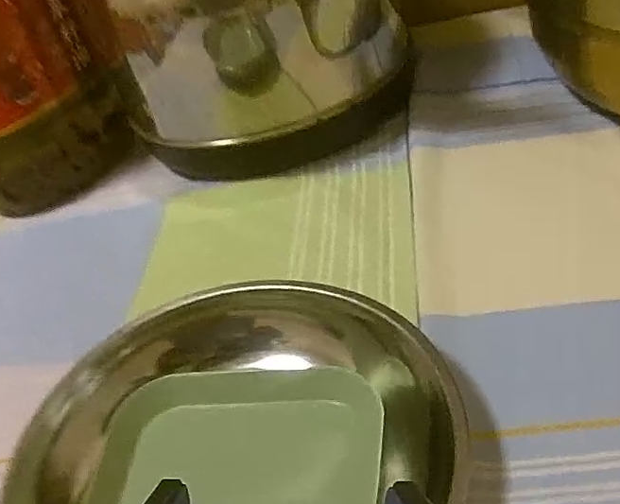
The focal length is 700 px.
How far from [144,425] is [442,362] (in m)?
0.156

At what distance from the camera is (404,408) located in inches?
11.69

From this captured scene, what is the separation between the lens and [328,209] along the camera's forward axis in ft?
1.467

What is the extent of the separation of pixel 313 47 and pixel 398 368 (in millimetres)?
229

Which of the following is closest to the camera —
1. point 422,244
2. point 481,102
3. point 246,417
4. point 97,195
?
point 246,417

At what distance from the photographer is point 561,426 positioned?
0.284 meters

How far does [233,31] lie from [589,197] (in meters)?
0.242

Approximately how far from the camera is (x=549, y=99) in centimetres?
46.8

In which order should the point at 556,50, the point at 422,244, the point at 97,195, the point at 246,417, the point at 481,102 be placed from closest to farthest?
the point at 246,417 < the point at 422,244 < the point at 556,50 < the point at 481,102 < the point at 97,195

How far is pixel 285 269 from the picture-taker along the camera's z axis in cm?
41.6

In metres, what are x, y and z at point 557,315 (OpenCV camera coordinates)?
(0.121, 0.029, 0.330)

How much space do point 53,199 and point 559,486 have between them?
44.0cm

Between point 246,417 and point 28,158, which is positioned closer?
point 246,417

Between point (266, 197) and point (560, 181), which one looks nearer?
point (560, 181)

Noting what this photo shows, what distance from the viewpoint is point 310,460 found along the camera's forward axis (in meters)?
0.306

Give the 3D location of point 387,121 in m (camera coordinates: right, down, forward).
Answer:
(0.056, -0.094, 0.500)

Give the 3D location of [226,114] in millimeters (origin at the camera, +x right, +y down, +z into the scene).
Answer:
(-56, -94, 473)

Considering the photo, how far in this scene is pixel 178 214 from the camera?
492mm

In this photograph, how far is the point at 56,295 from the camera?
46.2cm

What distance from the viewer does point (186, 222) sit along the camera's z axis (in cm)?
48.1

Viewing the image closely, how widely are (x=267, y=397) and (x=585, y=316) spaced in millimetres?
160

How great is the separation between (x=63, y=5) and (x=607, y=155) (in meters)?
0.398

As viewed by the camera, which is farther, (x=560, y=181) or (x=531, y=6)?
(x=531, y=6)
